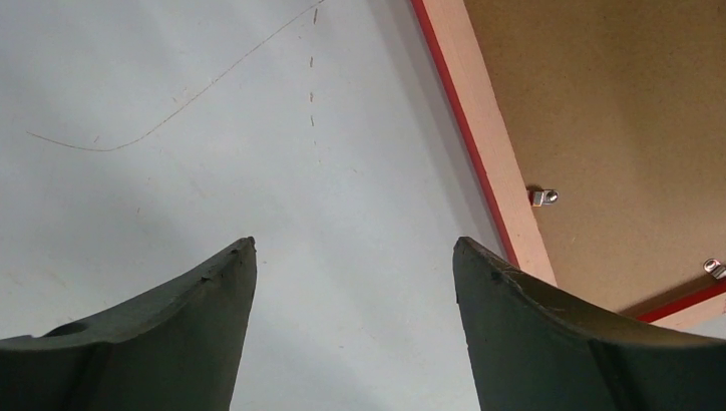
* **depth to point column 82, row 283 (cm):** 23
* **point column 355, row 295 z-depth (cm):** 24
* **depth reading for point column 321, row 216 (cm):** 22
